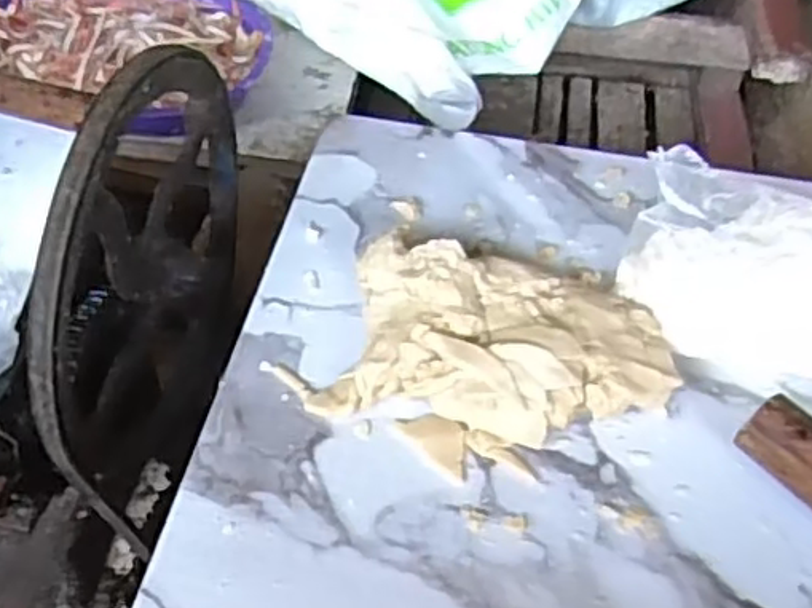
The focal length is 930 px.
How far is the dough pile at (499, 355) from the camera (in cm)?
50.2
